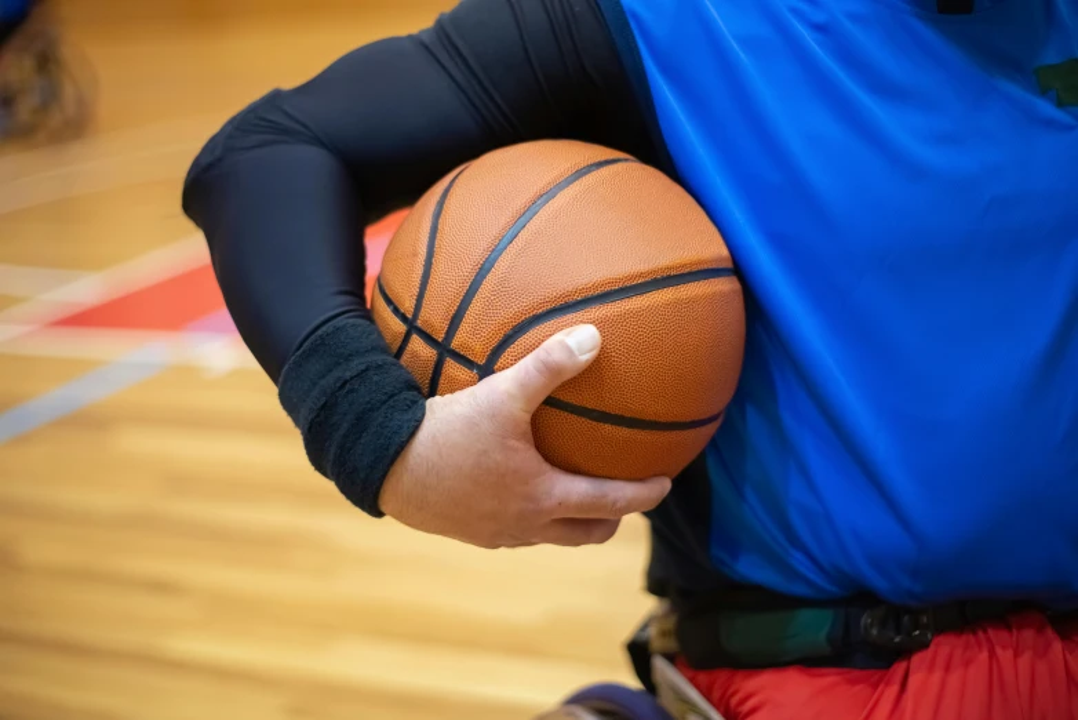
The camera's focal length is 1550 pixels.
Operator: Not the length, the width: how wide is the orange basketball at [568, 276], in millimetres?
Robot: 233 mm
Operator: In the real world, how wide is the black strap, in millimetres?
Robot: 42 mm
